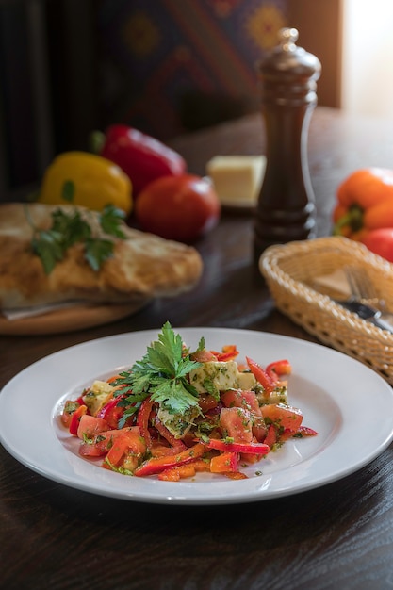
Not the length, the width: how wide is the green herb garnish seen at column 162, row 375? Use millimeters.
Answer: Approx. 62 millimeters.
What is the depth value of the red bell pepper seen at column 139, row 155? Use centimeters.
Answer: Approx. 141.4 centimeters.
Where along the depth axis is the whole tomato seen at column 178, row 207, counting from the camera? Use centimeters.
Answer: Approx. 128.3 centimeters.
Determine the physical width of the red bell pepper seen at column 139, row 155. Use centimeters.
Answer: Approx. 6.5 centimeters.
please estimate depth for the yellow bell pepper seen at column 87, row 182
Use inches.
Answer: Approx. 51.8 inches.
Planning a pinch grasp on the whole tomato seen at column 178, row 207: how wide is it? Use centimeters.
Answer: Approx. 8.2 centimeters.
